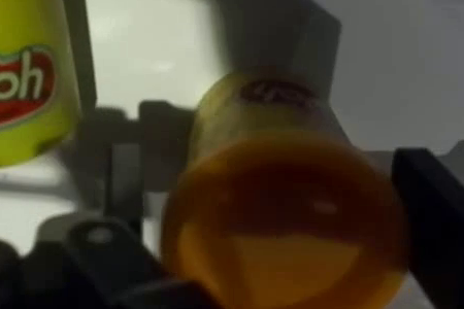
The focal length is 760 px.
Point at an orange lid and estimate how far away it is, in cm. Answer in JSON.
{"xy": [286, 219], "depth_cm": 15.3}
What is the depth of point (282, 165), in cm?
14.9
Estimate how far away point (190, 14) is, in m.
0.195
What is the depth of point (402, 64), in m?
0.195
